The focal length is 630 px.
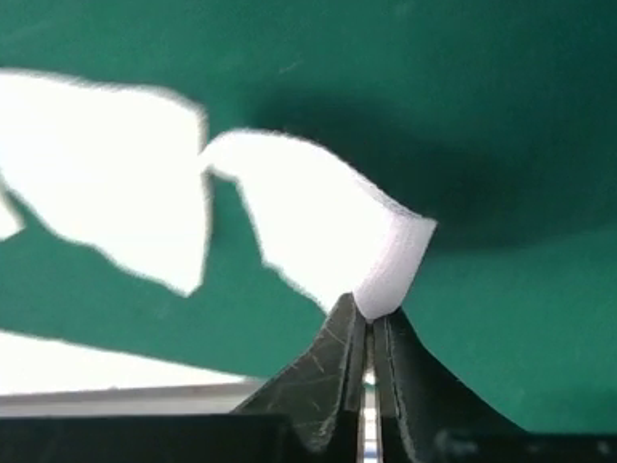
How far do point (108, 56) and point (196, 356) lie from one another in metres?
0.17

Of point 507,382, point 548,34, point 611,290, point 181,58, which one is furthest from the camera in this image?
point 507,382

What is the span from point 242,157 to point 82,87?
1.31 inches

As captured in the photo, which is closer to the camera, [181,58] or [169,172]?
[181,58]

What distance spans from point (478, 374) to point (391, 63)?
0.14 m

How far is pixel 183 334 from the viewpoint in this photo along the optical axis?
0.24m

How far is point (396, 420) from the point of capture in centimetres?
7.6

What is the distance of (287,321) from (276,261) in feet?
0.14

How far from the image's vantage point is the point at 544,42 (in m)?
0.09

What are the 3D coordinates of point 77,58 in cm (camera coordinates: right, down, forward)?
(-4.2, -3.2, 12.0)

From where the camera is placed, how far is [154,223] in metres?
0.17

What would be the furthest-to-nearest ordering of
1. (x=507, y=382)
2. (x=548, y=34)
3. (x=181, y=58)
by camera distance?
(x=507, y=382) > (x=181, y=58) > (x=548, y=34)

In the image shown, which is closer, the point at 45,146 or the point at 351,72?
the point at 351,72

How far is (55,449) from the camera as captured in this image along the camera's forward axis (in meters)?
0.03

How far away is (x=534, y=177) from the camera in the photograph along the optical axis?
4.49 inches

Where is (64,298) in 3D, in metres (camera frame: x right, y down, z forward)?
(-0.089, 0.025, 0.241)

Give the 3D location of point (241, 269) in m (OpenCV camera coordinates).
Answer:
(-0.019, 0.011, 0.181)

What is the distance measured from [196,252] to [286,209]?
0.149 feet

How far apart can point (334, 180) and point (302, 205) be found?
0.02 metres

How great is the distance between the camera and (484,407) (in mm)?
80

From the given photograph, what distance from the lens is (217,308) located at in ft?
0.69

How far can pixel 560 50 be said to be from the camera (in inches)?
3.49

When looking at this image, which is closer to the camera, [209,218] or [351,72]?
[351,72]
